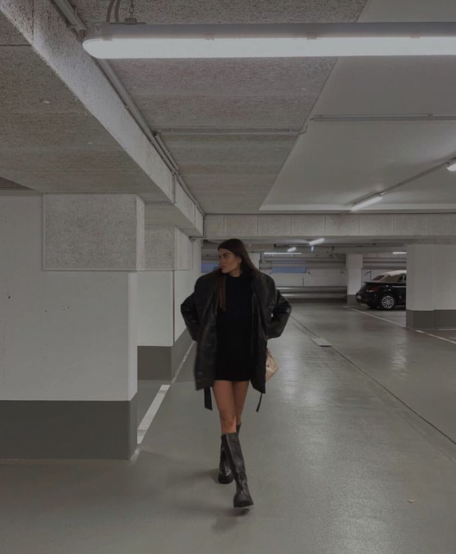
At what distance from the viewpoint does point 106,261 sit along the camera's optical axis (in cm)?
388

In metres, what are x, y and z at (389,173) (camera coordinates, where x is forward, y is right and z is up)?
(6.18, 2.02, 1.29)

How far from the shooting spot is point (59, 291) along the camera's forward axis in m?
3.88

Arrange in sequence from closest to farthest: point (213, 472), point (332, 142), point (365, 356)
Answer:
point (213, 472) < point (332, 142) < point (365, 356)

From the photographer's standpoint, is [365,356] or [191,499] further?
[365,356]

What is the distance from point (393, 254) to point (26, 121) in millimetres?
24820

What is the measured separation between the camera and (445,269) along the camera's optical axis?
1384 centimetres

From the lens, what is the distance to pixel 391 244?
1968 cm

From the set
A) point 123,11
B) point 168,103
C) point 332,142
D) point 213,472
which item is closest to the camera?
point 123,11

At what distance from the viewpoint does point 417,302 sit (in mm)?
13769

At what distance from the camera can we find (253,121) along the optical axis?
3.16m

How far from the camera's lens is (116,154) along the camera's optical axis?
270cm

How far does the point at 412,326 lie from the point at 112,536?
1245 centimetres

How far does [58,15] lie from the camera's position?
1.64m

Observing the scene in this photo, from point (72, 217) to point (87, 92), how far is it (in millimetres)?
2014

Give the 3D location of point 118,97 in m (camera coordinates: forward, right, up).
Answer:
(2.62, -0.58, 0.95)

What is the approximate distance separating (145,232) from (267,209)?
10.1ft

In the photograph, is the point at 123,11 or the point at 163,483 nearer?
the point at 123,11

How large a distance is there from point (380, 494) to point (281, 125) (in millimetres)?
2523

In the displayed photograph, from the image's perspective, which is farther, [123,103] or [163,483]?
[163,483]

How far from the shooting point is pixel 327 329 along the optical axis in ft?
43.9

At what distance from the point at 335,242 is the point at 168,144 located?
14266 millimetres

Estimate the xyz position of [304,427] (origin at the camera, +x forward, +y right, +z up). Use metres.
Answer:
(4.74, 0.73, -1.44)
